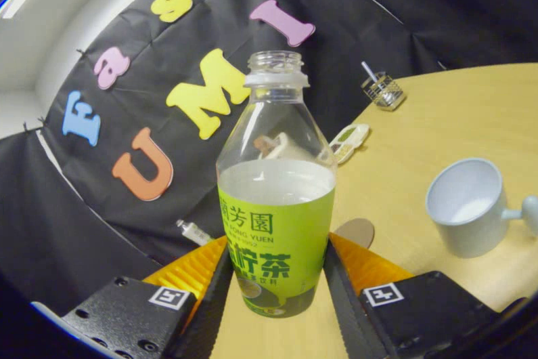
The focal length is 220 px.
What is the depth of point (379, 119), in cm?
60.5
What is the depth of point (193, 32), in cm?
77.7
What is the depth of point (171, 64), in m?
0.792
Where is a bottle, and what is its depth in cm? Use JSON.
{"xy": [275, 163], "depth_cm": 8.9}
